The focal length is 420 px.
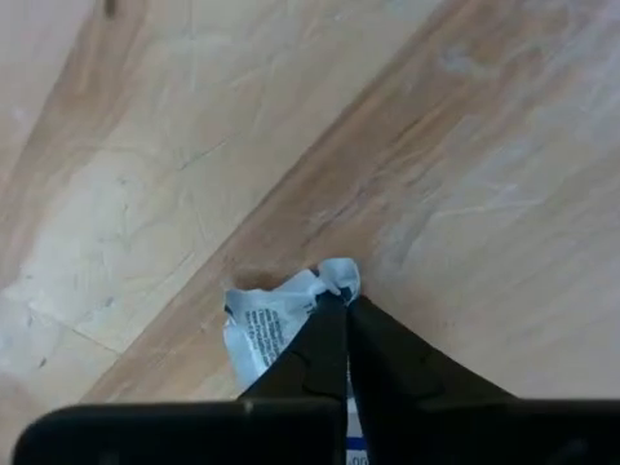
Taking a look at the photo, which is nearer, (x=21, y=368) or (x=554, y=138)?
(x=554, y=138)

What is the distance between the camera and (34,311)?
0.11 meters

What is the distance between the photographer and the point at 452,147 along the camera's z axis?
0.264 feet

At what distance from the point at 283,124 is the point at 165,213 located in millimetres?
33

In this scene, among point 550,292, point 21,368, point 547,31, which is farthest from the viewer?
point 21,368

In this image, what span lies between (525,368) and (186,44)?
0.369ft

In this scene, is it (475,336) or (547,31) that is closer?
(547,31)

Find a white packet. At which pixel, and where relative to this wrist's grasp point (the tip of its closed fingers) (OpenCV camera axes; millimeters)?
[269, 322], offset (-19, 2, -5)

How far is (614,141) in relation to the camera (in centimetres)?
7.9

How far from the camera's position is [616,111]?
76mm

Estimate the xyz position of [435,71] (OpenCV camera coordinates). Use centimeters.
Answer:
(2.2, -2.8, 7.3)

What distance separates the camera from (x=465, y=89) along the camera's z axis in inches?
2.95

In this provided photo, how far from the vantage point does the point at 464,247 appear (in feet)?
0.30

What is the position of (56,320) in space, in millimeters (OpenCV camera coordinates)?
(-67, 23, 108)

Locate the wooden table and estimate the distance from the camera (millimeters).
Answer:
(506,154), 81 millimeters

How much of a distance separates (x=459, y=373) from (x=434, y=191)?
37 millimetres

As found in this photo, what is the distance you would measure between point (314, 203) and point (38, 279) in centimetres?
7.1

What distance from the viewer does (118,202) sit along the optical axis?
8.9 centimetres

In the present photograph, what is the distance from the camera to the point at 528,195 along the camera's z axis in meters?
0.09
